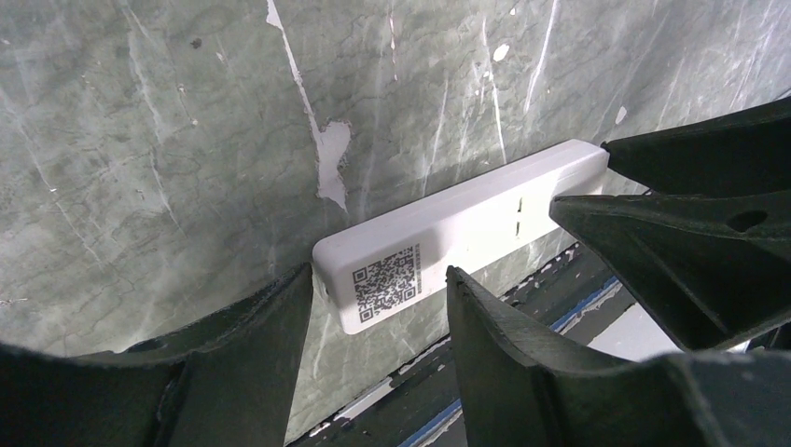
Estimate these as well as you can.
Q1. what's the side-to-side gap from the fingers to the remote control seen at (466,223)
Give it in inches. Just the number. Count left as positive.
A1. -1.4

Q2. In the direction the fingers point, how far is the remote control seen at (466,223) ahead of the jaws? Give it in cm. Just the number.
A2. 2.1

